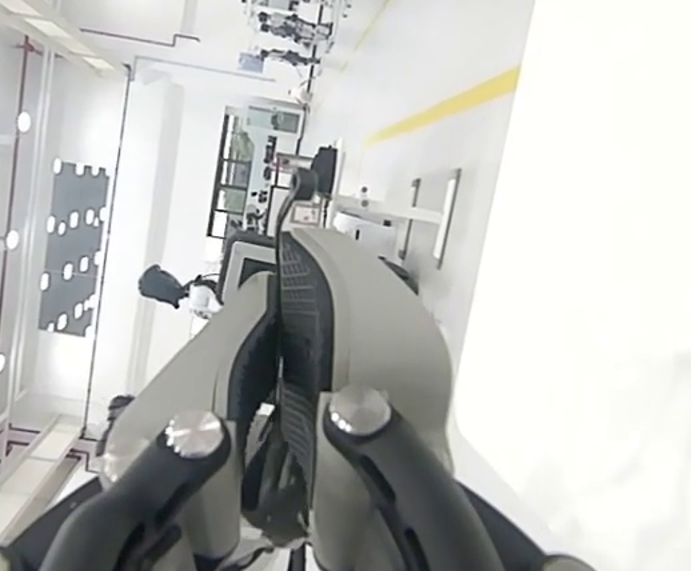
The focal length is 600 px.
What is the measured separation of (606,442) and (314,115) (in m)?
6.804

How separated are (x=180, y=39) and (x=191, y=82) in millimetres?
528

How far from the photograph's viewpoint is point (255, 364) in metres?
0.108

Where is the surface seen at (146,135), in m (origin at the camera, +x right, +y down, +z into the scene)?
(-2.496, -1.848, 6.991)

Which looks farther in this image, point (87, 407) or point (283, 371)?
point (87, 407)

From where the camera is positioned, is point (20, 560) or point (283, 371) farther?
point (283, 371)

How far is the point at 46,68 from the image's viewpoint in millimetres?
6837

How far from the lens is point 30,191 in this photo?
6.942m

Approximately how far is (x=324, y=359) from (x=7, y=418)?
8.400 metres

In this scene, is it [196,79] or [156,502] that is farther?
[196,79]

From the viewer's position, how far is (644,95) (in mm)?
444

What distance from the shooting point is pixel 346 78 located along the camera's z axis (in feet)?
19.632

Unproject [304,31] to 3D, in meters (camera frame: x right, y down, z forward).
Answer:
(-0.498, -2.784, 6.391)

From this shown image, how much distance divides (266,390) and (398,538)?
4.6 centimetres

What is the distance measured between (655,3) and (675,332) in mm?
239

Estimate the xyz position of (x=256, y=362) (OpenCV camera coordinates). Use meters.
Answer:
(-0.017, 0.014, 0.108)

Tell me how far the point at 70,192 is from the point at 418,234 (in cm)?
547.4

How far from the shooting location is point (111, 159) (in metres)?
7.053

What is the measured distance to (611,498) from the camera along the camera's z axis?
1.363 feet

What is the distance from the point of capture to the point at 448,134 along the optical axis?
3.064 m

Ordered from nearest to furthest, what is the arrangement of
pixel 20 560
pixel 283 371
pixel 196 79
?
1. pixel 20 560
2. pixel 283 371
3. pixel 196 79

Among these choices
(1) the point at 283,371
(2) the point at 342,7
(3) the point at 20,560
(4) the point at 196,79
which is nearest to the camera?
(3) the point at 20,560

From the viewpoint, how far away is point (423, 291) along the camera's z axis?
3036 mm
